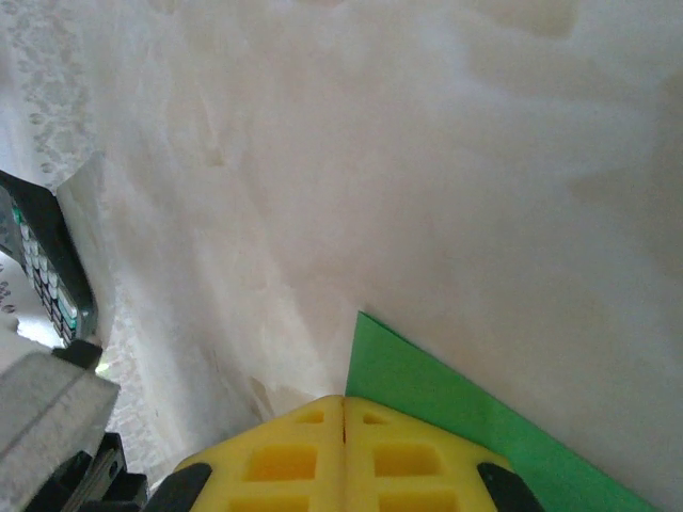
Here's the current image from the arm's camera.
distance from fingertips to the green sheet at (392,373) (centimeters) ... 2.1
